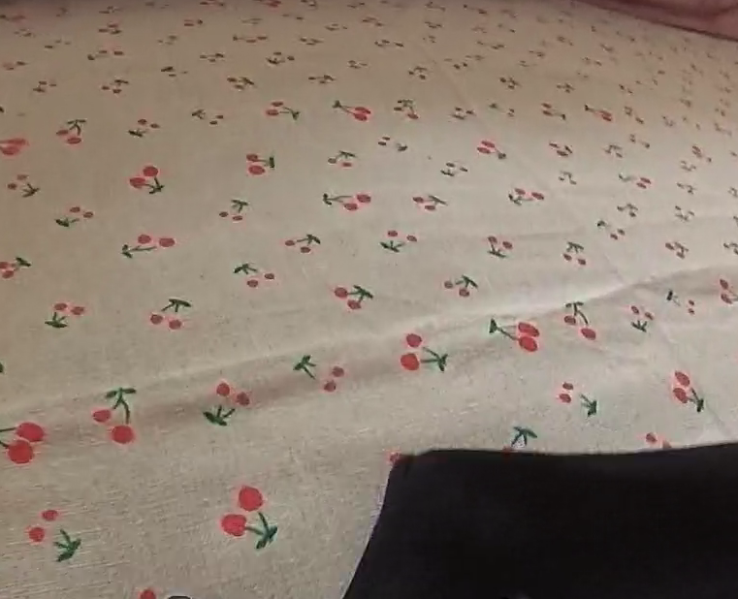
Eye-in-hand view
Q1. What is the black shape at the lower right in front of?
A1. It is in front of the cherry-patterned fabric.

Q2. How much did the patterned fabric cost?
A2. Can't tell from the photo.

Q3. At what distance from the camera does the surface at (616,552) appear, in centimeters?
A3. Around 15.8 cm

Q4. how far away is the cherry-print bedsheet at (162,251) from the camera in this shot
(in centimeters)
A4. Around 23.2 cm

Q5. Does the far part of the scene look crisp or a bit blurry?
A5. A bit blurry.

